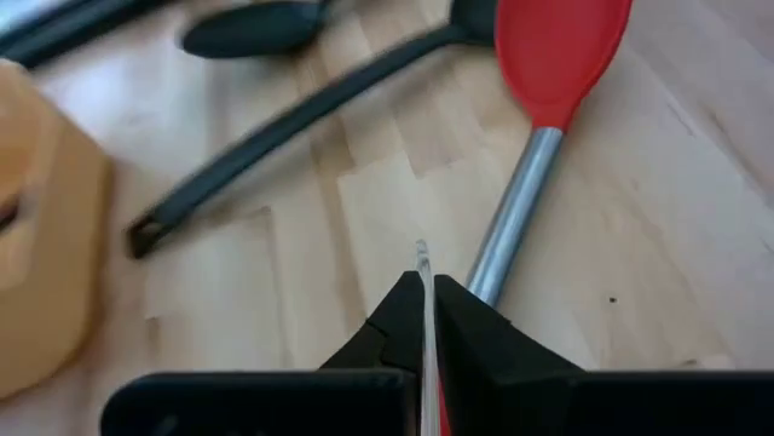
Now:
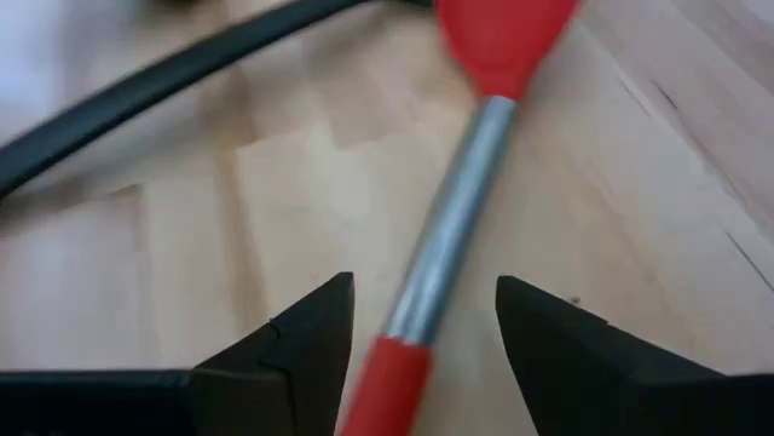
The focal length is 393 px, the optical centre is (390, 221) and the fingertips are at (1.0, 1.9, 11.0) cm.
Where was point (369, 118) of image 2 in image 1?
[440, 146]
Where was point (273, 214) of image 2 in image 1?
[368, 228]
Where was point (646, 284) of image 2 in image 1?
[679, 287]
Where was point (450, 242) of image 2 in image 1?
[503, 252]
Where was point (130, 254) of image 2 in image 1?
[265, 261]
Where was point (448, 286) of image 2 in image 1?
[500, 287]
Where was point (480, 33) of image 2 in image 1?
[535, 70]
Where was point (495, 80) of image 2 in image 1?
[546, 113]
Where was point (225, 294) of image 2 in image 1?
[334, 291]
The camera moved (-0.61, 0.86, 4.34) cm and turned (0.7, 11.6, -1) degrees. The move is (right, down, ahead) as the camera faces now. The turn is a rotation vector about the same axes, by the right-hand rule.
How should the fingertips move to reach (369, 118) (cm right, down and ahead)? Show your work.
In image 1: (440, 146)
Lens distortion: small
Corrected for the turn = (440, 146) rotated by (-0.7, -11.6, 1) degrees = (361, 152)
Disparity in y = 152 − 118 = 34 px
Pixels from centre = 152 − 221 = -69 px
Depth = (focal length × move down − pixels from centre × move ahead) ÷ disparity = (393 × 0.86 − (-69) × 4.34) ÷ 34 = (337.98 − (-299.46)) ÷ 34 = 637.44 ÷ 34 = 18.7 cm
Right of the camera = (x − centre x) × depth ÷ focal length = (369 − 390) × 18.7 ÷ 393 = -1.0 cm
Down from the camera = (y − centre y) × depth ÷ focal length = (118 − 221) × 18.7 ÷ 393 = -4.9 cm
Offset = (right, down, depth) − fingertips = (-1.0, -4.9, 18.7) − (1.0, 1.9, 11.0) = (-2.0, -6.8, 7.7) cm
Between the fingers? no
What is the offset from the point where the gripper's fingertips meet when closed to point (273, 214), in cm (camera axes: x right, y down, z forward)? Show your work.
In image 1: (368, 228)
Lens distortion: small
Corrected for the turn = (368, 228) rotated by (-0.7, -11.6, 1) degrees = (286, 232)
Disparity in y = 232 − 214 = 18 px
Pixels from centre = 232 − 221 = 11 px
Depth = (focal length × move down − pixels from centre × move ahead) ÷ disparity = (393 × 0.86 − 11 × 4.34) ÷ 18 = (337.98 − 47.74) ÷ 18 = 290.24 ÷ 18 = 16.1 cm
Right of the camera = (x − centre x) × depth ÷ focal length = (273 − 390) × 16.1 ÷ 393 = -4.8 cm
Down from the camera = (y − centre y) × depth ÷ focal length = (214 − 221) × 16.1 ÷ 393 = -0.3 cm
Offset = (right, down, depth) − fingertips = (-4.8, -0.3, 16.1) − (1.0, 1.9, 11.0) = (-5.8, -2.2, 5.1) cm
Between the fingers? no
